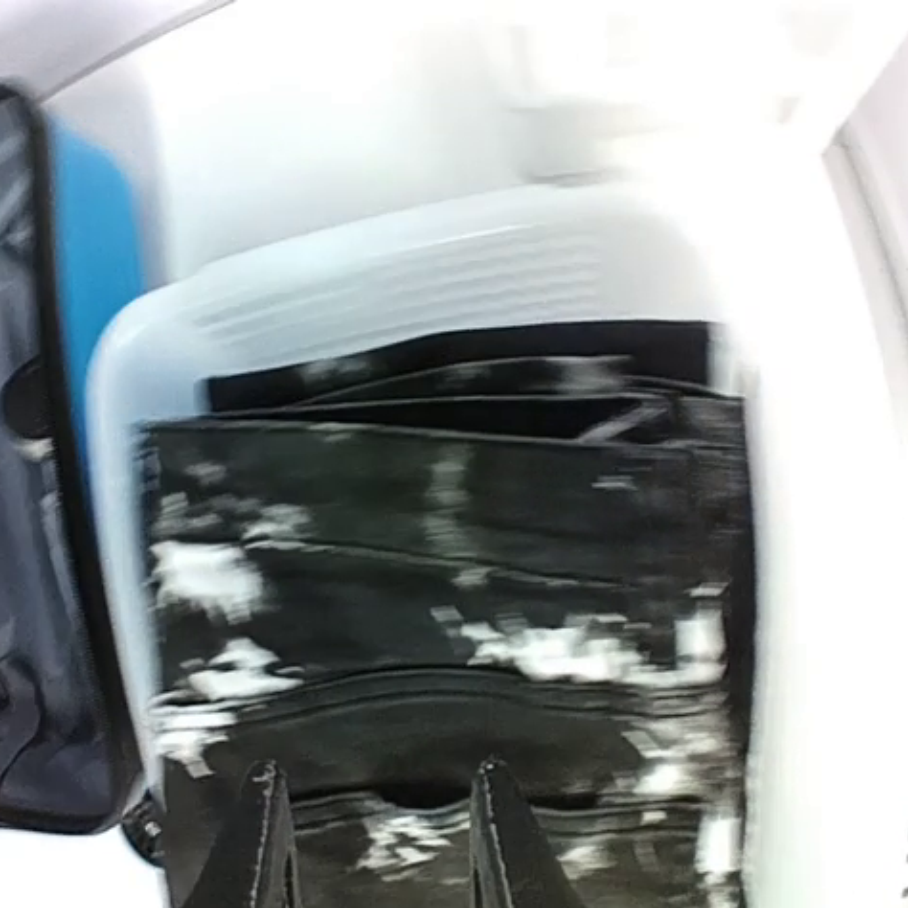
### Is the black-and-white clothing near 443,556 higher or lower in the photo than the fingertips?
The black-and-white clothing near 443,556 is higher in the photo.

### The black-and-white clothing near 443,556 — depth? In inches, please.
The black-and-white clothing near 443,556 sits about 8 inches away.

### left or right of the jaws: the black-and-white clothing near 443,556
Right, as far as I can tell.

